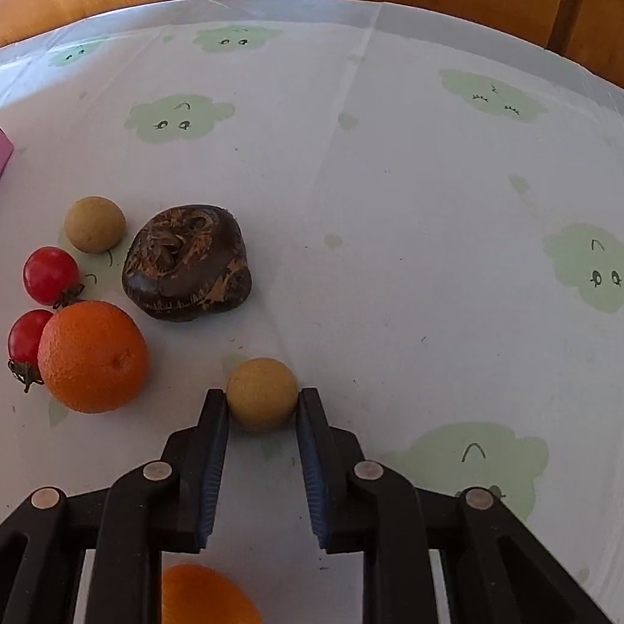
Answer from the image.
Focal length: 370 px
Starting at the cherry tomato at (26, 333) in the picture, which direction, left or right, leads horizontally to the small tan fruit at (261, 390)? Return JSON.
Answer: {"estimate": "right"}
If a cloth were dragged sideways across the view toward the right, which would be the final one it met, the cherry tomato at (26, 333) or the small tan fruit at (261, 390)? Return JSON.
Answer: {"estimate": "the small tan fruit"}
